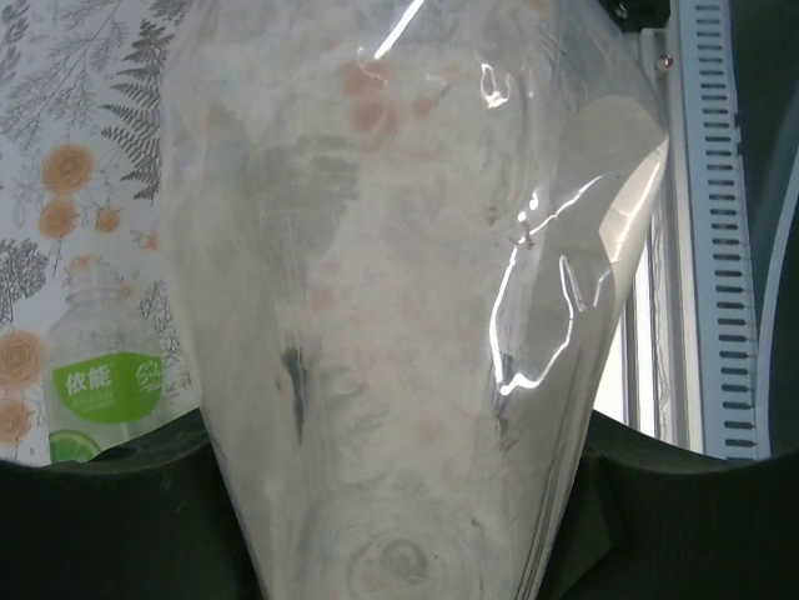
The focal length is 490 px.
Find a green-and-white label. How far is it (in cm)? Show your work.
Position in the image: (115, 388)
Edges: (105, 357), (116, 423)
Size in pixels = sqrt((116 - 105)**2 + (423 - 357)**2) = 67 px
Actual size ~ 3.9 cm
Depth = focal length * actual size / size in pixels = 490 * 3.9 / 67 = 28.5 cm
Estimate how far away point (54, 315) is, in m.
0.348
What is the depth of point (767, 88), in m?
0.358
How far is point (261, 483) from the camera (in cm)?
8.5
